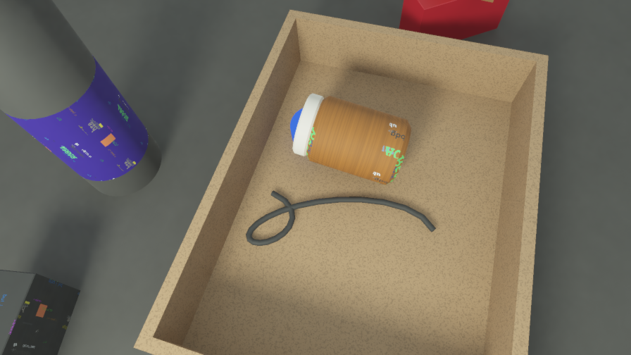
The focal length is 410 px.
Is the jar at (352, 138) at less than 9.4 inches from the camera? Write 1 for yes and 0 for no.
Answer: 0
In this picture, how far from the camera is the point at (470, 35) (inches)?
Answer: 22.3 inches
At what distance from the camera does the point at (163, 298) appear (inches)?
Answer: 13.8 inches
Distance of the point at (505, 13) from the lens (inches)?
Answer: 23.1 inches
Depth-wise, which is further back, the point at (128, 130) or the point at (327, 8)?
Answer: the point at (327, 8)
